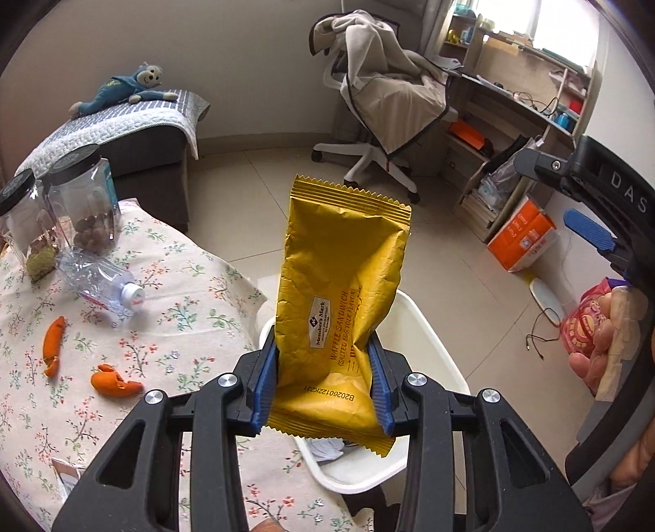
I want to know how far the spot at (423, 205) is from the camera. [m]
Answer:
about 1.127 meters
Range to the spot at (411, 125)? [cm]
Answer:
about 73.0 centimeters
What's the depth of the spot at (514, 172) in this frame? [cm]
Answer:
about 76.8 centimeters
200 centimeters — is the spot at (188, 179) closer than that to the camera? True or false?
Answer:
true
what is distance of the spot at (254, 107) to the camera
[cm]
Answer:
about 101.0 centimeters
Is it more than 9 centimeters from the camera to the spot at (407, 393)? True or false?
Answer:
false
